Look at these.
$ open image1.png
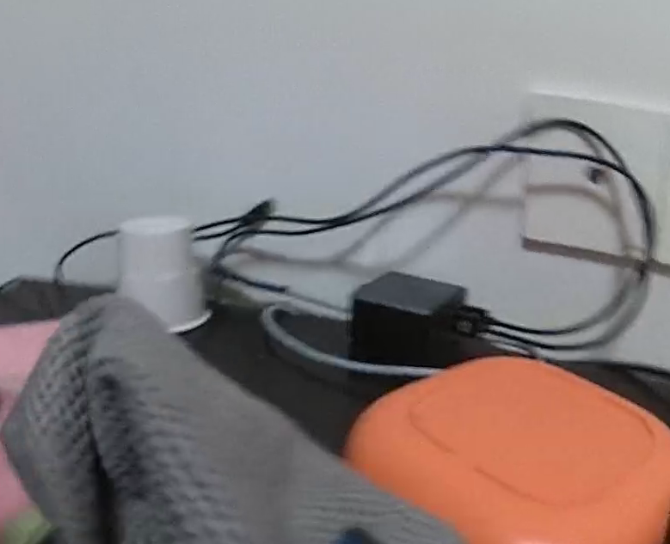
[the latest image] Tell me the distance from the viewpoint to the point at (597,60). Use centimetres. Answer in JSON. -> {"result_cm": 34.7}
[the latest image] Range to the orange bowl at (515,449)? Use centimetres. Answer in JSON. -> {"result_cm": 22.6}
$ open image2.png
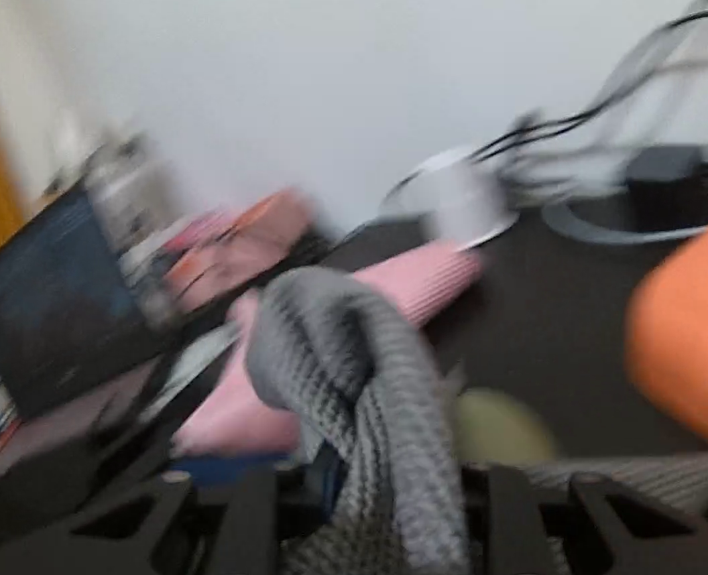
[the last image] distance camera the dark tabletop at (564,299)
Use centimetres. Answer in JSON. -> {"result_cm": 27.2}
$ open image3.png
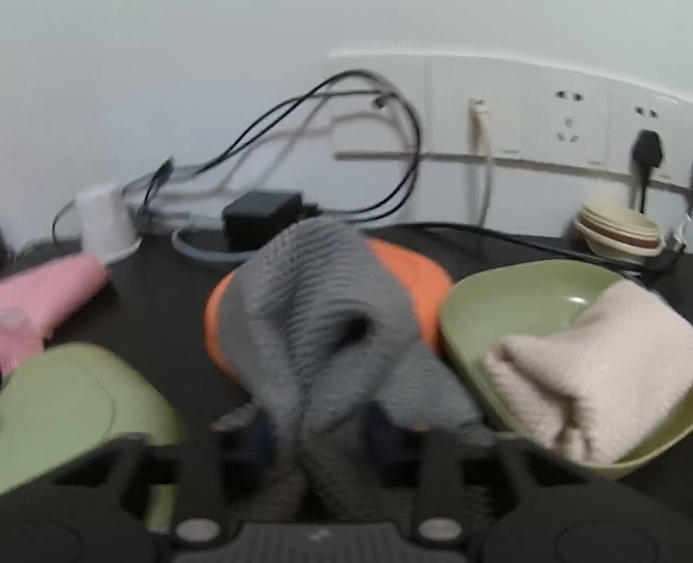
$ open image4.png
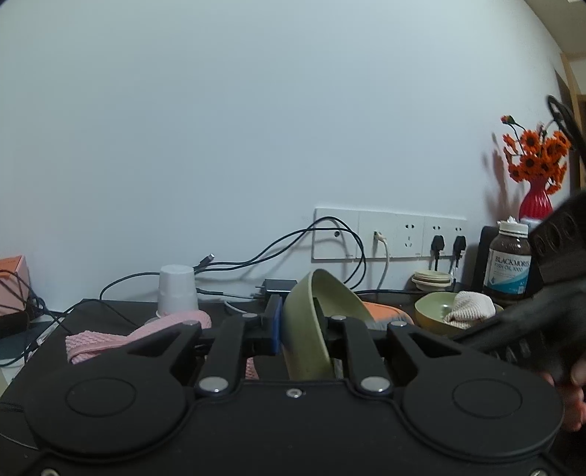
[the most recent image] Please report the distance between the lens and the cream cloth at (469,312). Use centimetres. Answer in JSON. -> {"result_cm": 30.1}
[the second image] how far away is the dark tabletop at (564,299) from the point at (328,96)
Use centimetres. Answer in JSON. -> {"result_cm": 37.6}
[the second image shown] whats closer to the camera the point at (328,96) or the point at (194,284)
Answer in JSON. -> {"result": "point at (328,96)"}
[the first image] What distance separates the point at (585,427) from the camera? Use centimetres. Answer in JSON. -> {"result_cm": 24.2}
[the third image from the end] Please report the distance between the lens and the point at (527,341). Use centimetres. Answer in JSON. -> {"result_cm": 25.7}
